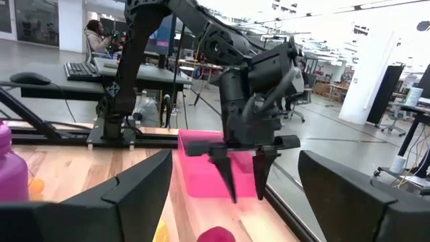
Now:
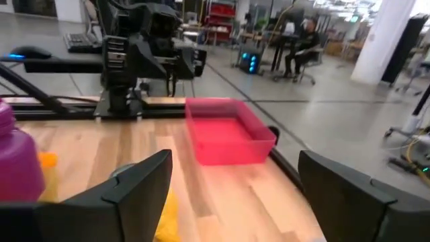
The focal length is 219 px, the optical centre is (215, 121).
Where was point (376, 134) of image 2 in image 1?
[365, 173]
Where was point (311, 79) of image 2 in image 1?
[301, 117]
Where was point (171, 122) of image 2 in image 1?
hidden
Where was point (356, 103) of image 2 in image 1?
[344, 141]
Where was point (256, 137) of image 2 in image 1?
[247, 170]
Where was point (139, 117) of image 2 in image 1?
[131, 146]
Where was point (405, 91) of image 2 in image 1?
[390, 132]
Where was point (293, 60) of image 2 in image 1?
[283, 98]
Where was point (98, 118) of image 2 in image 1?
[90, 145]
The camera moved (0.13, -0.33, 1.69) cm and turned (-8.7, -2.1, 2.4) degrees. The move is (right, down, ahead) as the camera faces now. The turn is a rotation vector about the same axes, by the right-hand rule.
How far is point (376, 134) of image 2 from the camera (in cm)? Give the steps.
Match in image 1: (365, 173)
Lens distortion: small
With the camera's turn undone = (365, 173) rotated by (8.7, 2.1, -2.4) degrees = (375, 133)
Shift in x = 375 - 376 = -1 px, too small to triangulate
Estimated depth ≈ 288.0 cm
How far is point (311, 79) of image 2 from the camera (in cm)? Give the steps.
Match in image 1: (301, 117)
Lens distortion: small
With the camera's turn undone = (301, 117) rotated by (8.7, 2.1, -2.4) degrees = (311, 79)
Shift in x = 311 - 311 = 0 px, too small to triangulate
Estimated depth ≈ 502.3 cm
